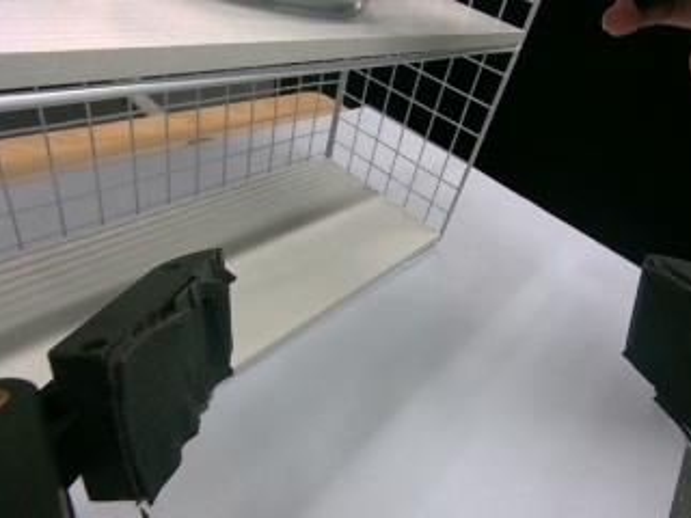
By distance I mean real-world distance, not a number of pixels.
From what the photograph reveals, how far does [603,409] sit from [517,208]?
26.9cm

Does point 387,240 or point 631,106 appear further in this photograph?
point 631,106

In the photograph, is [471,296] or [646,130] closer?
[471,296]

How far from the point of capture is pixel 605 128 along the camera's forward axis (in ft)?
2.080

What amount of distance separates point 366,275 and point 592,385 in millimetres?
197

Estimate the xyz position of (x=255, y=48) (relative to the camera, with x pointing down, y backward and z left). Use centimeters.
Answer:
(-7.4, -16.7, 3.1)

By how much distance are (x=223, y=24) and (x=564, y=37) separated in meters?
0.604

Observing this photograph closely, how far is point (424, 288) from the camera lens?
15.54 inches

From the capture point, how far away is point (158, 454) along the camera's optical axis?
72mm

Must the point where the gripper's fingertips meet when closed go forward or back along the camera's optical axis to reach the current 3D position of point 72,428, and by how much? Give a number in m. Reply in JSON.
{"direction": "back", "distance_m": 0.050}

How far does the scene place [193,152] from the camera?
47.0 cm

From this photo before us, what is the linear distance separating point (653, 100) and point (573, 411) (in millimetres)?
476

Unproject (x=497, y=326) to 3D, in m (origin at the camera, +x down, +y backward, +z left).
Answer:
(0.056, -0.376, -0.126)

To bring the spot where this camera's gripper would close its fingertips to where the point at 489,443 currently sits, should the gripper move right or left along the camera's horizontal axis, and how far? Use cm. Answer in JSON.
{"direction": "right", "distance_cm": 7.3}

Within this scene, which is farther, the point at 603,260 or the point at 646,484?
the point at 603,260

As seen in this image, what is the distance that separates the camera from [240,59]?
16.4 cm

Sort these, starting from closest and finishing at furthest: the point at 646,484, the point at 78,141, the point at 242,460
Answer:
the point at 242,460 → the point at 646,484 → the point at 78,141

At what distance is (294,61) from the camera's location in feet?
0.594

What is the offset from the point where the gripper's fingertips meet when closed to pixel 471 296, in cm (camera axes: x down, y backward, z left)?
(2.5, -28.7, -9.0)

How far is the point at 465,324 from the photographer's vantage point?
0.371m

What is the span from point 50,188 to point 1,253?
0.286 ft

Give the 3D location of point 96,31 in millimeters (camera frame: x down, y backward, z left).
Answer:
(-66, -142, 72)

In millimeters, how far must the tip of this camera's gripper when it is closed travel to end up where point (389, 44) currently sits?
152

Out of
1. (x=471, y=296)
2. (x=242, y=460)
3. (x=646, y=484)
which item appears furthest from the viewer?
(x=471, y=296)

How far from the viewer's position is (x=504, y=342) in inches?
14.37

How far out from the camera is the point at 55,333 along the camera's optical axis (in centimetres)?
27.8

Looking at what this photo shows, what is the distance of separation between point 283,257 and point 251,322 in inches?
2.73
